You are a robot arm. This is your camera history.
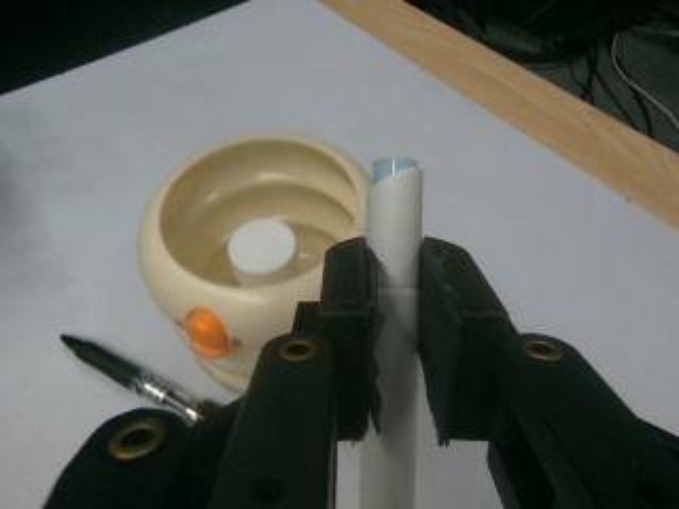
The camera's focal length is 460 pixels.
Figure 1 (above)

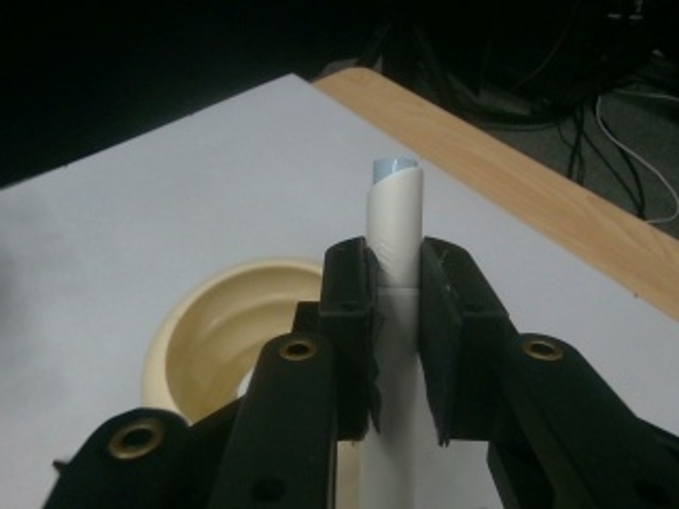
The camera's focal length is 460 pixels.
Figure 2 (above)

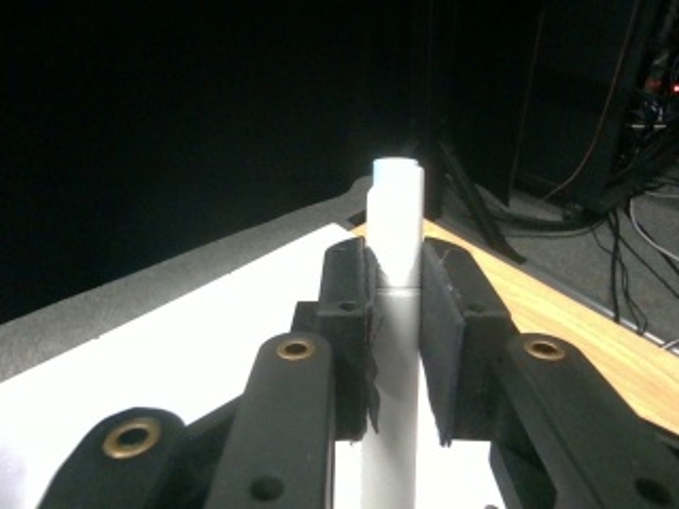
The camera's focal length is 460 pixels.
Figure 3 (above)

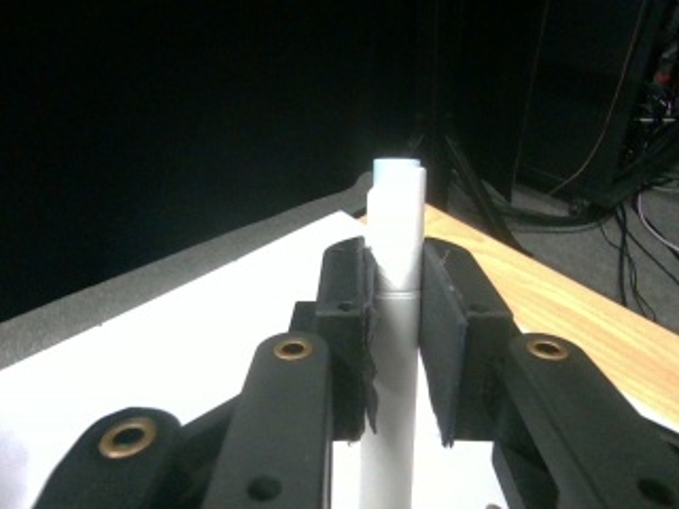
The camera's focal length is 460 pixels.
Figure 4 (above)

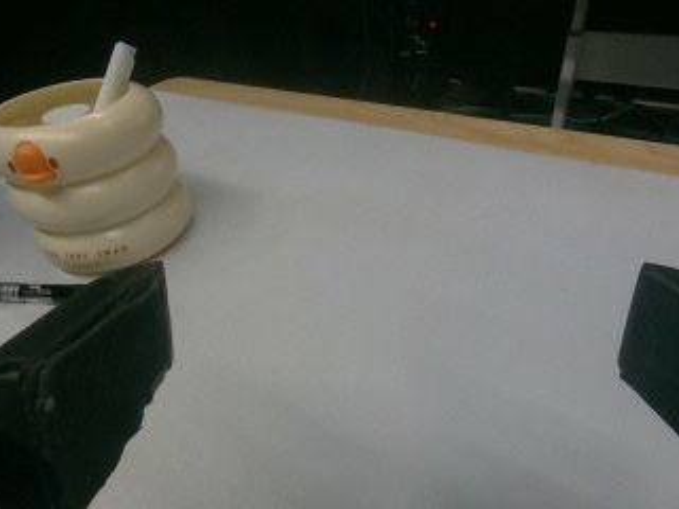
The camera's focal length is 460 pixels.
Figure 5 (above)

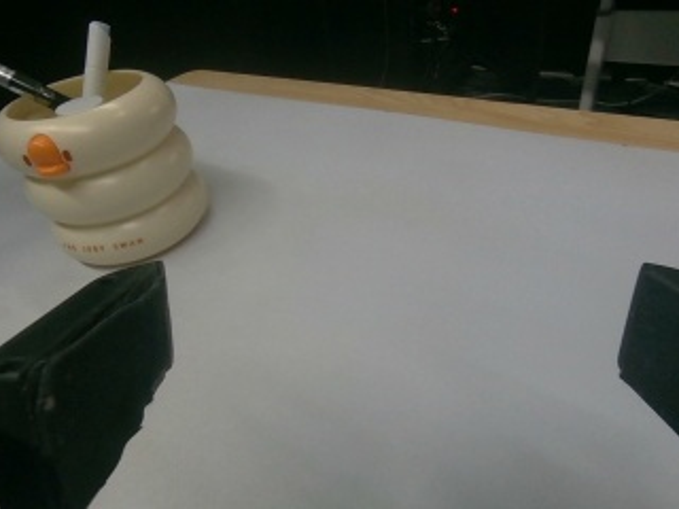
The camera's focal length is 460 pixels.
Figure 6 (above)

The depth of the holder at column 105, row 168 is 0.26 m.
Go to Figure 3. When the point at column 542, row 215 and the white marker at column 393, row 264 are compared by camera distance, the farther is the point at column 542, row 215.
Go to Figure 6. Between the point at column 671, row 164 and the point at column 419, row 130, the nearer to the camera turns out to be the point at column 671, row 164.
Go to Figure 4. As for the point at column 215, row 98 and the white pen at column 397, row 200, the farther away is the point at column 215, row 98.
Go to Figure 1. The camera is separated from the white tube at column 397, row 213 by 0.09 m.
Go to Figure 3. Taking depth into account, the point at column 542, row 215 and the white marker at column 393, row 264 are 1.58 m apart.
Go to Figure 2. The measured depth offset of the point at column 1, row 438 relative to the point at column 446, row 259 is 0.16 m.
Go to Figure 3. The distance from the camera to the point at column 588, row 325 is 0.38 m.
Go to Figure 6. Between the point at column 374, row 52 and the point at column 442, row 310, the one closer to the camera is the point at column 442, row 310.
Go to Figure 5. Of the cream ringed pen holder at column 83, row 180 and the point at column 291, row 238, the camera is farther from the point at column 291, row 238.
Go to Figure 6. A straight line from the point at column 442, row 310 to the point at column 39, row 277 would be 0.26 m long.
